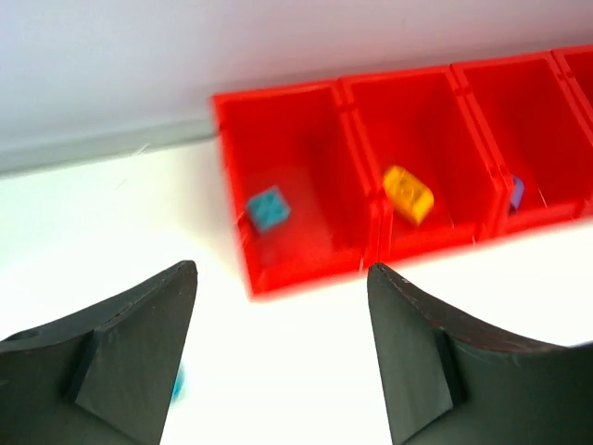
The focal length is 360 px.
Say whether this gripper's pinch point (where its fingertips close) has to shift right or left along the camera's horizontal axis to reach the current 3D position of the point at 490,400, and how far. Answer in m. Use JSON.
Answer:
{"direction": "right", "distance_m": 0.037}

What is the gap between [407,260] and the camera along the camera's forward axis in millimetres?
346

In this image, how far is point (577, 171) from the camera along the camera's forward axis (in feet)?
1.191

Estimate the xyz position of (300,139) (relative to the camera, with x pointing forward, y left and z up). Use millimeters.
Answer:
(391, -8, 95)

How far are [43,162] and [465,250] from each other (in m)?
0.450

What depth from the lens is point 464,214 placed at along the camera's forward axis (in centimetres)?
36.2

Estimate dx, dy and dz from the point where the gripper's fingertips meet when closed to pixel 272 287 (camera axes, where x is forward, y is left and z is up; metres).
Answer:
(0.165, 0.012, -0.035)

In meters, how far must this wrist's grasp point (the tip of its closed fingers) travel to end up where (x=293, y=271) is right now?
0.163

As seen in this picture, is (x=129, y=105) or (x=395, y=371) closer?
(x=395, y=371)

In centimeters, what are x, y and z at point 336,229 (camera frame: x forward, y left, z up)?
(36.7, -4.4, -0.1)

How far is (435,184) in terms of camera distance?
0.394 meters

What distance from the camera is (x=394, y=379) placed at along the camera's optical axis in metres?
0.109

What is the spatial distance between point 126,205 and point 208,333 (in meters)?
0.150

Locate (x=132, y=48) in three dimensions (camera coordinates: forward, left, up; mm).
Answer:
(302, 135, 151)

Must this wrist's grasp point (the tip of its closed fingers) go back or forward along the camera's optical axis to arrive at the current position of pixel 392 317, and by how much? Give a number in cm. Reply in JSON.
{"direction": "back", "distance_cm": 3.8}

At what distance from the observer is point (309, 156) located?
391 mm

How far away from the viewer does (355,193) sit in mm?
322

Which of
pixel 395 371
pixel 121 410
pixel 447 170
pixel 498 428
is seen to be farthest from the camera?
pixel 447 170

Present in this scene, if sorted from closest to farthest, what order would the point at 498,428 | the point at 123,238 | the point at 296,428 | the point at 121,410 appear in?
the point at 498,428
the point at 121,410
the point at 296,428
the point at 123,238

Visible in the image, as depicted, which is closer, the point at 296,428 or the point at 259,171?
the point at 296,428

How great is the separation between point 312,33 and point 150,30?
0.471 ft

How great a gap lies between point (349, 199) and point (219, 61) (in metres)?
0.179

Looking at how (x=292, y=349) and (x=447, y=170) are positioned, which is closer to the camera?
(x=292, y=349)

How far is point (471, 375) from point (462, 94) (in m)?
0.350

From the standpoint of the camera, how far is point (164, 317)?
4.51 inches

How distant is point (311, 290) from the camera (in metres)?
0.353

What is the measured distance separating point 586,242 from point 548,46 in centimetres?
25.0
